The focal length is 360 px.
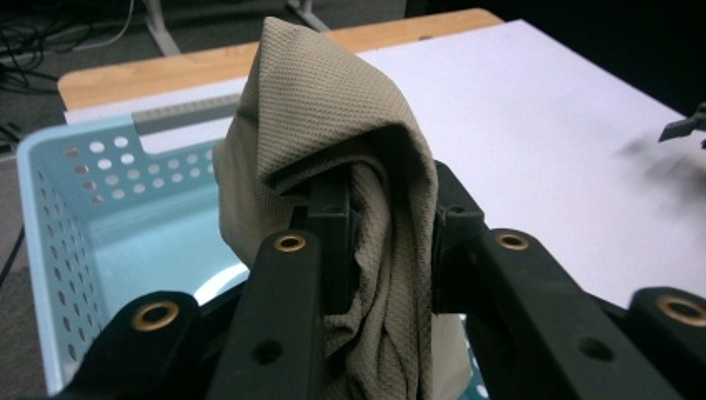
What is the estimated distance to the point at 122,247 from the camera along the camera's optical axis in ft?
0.898

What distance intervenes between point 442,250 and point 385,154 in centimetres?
3.0

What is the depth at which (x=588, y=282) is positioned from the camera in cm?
34.8

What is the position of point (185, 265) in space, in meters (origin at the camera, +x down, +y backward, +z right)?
(0.050, -0.276, -0.128)

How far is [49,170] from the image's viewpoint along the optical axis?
23.6cm

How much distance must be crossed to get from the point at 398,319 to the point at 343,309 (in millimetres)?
15

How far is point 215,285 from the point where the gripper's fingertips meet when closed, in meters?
0.205

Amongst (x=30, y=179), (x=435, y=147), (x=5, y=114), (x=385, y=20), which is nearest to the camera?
(x=30, y=179)

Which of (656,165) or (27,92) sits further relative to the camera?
(27,92)

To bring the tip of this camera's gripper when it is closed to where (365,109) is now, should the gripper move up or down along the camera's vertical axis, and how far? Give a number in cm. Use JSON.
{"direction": "up", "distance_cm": 2.4}

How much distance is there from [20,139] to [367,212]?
60.62 inches

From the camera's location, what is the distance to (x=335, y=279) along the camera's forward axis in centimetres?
8.4

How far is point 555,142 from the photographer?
49.2 cm

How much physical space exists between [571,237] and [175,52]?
5.534ft

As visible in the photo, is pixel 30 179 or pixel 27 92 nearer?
pixel 30 179

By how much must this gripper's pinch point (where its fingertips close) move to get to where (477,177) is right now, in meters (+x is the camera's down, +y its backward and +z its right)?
(-0.028, -0.303, 0.132)

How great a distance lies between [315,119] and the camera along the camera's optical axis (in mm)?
89

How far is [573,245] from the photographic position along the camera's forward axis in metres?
0.375

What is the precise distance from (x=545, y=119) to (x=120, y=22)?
192.9 centimetres

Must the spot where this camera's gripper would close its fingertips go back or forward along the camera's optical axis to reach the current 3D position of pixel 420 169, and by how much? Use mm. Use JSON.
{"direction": "back", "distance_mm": 24}

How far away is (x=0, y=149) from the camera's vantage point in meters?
1.126

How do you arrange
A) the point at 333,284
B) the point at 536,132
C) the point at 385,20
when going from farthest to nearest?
the point at 385,20, the point at 536,132, the point at 333,284

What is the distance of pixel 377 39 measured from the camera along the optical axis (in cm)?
61.2

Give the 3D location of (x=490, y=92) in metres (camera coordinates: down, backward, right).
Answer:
(-0.163, -0.544, 0.207)

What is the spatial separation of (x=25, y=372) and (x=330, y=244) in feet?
3.517

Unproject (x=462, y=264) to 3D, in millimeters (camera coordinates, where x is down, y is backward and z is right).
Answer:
(15, -85, 26)

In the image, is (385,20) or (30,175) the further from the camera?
(385,20)
